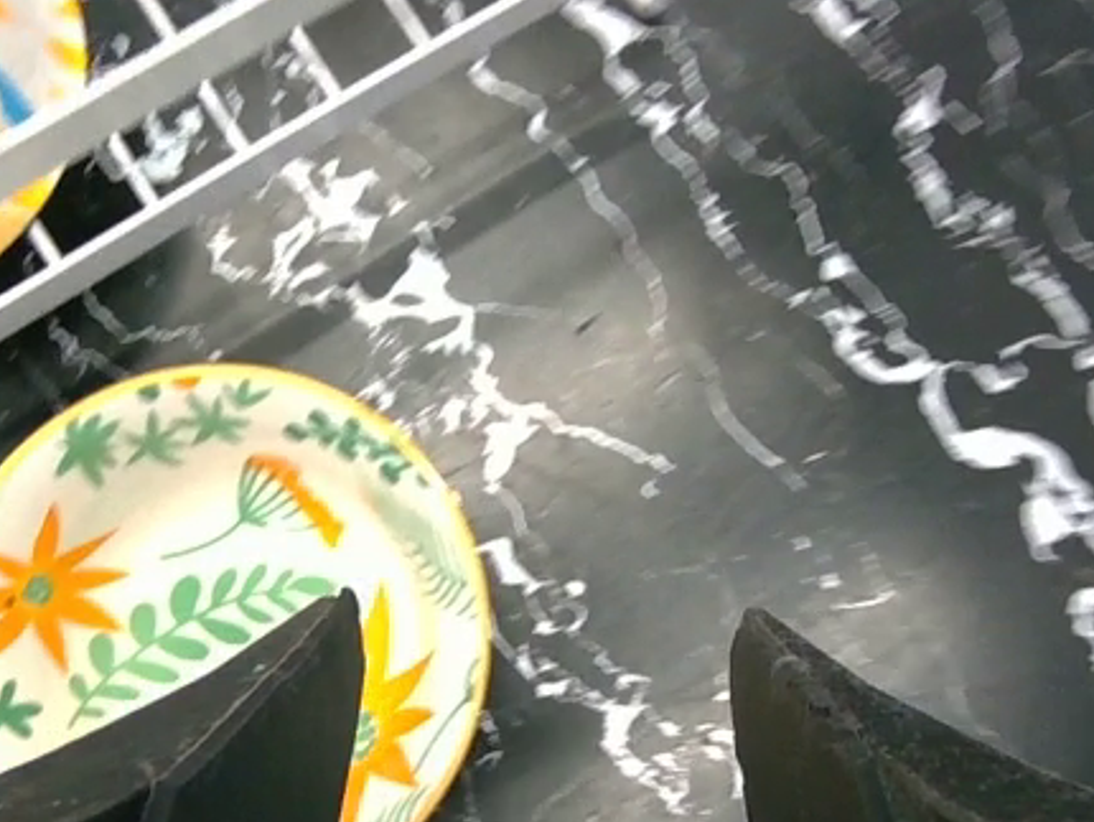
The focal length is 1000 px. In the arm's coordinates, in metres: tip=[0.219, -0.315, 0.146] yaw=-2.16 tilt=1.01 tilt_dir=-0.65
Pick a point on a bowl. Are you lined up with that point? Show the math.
Bowl: pixel (197, 502)
Going straight down, the gripper lands at: (504, 636)
Error right in the picture ≈ -0.080 m
Error up in the picture ≈ 0.032 m
Picture right, in the arm's axes = (cos(yaw), sin(yaw)) = (cos(-2.16), sin(-2.16)) = (-0.556, -0.831)
Picture up, in the arm's axes = (-sin(yaw), cos(yaw)) = (0.831, -0.556)
Move = error right * picture right + error up * picture up = -0.080 * (-0.556, -0.831) + 0.032 * (0.831, -0.556) = (0.071, 0.049) m
Goal = tip + move = (0.219, -0.315) + (0.071, 0.049) = (0.290, -0.266) m
Length of the move = sqrt(0.071^2 + 0.049^2) = 0.086 m
Lined up (within 0.02 m)? 0.086 >= 0.02, so no
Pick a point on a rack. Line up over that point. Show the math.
Rack: pixel (253, 153)
Going straight down, the gripper lands at: (504, 636)
Error right in the picture ≈ -0.062 m
Error up in the picture ≈ 0.108 m
Picture right, in the arm's axes = (cos(yaw), sin(yaw)) = (cos(-2.16), sin(-2.16)) = (-0.556, -0.831)
Picture up, in the arm's axes = (-sin(yaw), cos(yaw)) = (0.831, -0.556)
Move = error right * picture right + error up * picture up = -0.062 * (-0.556, -0.831) + 0.108 * (0.831, -0.556) = (0.124, -0.009) m
Goal = tip + move = (0.219, -0.315) + (0.124, -0.009) = (0.343, -0.324) m
Length of the move = sqrt(0.124^2 + (-0.009)^2) = 0.124 m
Lined up to begin with (within 0.02 m)? 0.124 >= 0.02, so no
